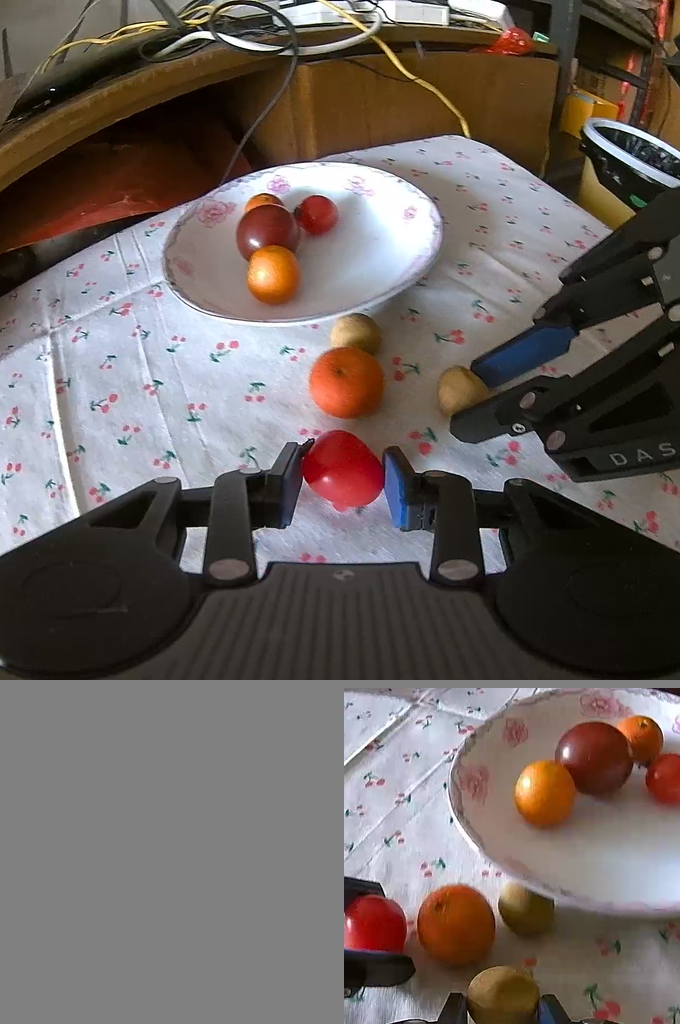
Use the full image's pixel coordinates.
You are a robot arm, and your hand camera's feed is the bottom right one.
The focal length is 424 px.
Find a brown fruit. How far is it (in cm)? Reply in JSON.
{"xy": [504, 998], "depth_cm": 14.5}
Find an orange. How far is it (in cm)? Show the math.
Location: (456, 924)
Opposite edges: (456, 884), (456, 968)
Apparent span = 968 - 884 = 84 px
Physical span ~ 3.5 cm
Distance = focal length * physical span / apparent span = 424 * 3.5 / 84 = 17.7 cm
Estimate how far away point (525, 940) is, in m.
0.19
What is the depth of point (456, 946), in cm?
17.2
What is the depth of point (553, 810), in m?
0.20
